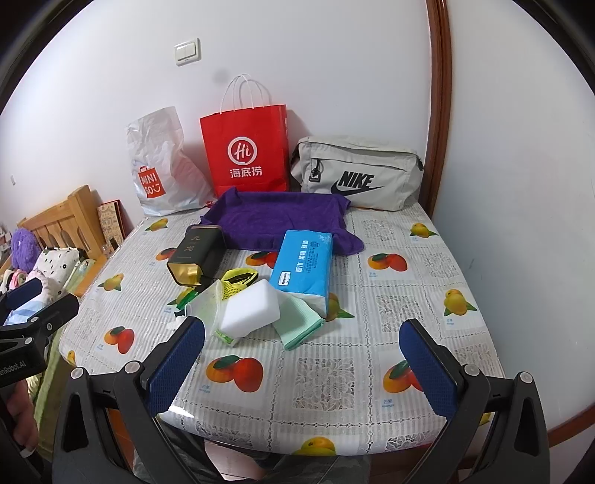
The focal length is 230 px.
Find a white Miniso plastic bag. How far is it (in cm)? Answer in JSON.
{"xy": [170, 184], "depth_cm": 54.5}
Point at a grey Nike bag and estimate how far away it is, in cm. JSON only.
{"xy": [375, 174], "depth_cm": 56.0}
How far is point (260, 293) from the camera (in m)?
0.278
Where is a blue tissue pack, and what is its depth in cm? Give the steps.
Pixel: (302, 266)
Edges: (273, 270), (329, 275)
Apparent size = √((329 - 273)² + (275 - 270)²) = 56 px
True size ≈ 8.8 cm
Distance from the camera = focal length · true size / apparent size = 230 · 8.8 / 56 = 36.1 cm
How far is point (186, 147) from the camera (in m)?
0.664
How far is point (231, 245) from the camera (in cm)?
48.4
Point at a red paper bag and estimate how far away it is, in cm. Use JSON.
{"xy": [246, 146], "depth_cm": 56.8}
